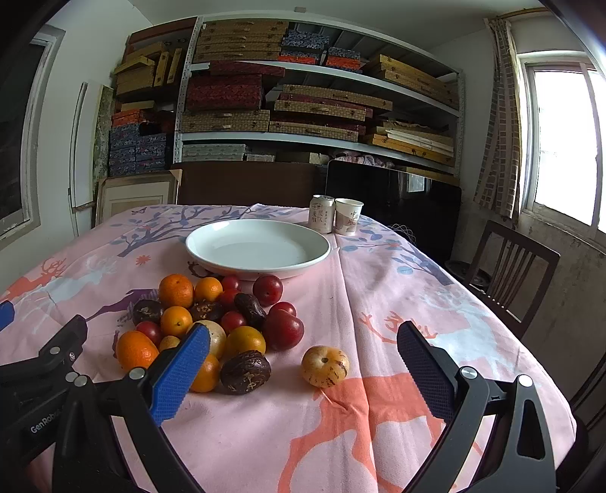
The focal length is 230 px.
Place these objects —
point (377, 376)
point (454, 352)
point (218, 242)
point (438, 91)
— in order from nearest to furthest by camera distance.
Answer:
1. point (377, 376)
2. point (454, 352)
3. point (218, 242)
4. point (438, 91)

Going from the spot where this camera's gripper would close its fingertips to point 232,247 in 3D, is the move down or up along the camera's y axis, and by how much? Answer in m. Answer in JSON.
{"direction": "up", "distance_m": 0.058}

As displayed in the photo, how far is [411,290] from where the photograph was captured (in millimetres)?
348

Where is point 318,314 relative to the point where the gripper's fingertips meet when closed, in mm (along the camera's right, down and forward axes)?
(15, 32, 150)

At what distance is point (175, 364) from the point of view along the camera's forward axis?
2.89 inches

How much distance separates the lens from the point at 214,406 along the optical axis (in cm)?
14.5

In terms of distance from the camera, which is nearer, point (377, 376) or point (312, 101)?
point (377, 376)

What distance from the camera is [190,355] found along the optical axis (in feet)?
0.28

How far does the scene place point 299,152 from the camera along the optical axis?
1.34 meters

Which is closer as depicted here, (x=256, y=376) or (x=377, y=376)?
(x=256, y=376)

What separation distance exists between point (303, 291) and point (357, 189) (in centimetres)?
105.4

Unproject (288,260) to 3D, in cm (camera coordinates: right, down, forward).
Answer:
(-2.9, 0.3, 40.4)

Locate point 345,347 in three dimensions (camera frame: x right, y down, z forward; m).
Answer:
(0.043, 0.092, 0.228)

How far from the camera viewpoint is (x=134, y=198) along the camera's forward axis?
110.7 centimetres

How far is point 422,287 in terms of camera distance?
1.177 feet

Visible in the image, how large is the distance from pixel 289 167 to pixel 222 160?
39.2cm

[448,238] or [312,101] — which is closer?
[312,101]

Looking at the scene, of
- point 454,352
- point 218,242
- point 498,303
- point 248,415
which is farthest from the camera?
point 498,303

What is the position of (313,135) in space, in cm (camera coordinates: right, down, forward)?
(5.0, -71.0, 121.3)

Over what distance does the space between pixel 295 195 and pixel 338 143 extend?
40.9cm

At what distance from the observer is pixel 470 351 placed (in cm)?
21.6

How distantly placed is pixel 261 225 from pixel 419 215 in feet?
3.82

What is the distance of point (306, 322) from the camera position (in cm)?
26.5

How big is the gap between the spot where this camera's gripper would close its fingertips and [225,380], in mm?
85

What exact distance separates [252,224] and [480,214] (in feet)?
4.90

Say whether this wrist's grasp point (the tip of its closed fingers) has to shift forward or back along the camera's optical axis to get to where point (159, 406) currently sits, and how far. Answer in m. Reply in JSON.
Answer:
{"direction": "back", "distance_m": 0.075}

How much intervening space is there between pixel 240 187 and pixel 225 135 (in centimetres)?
32.8
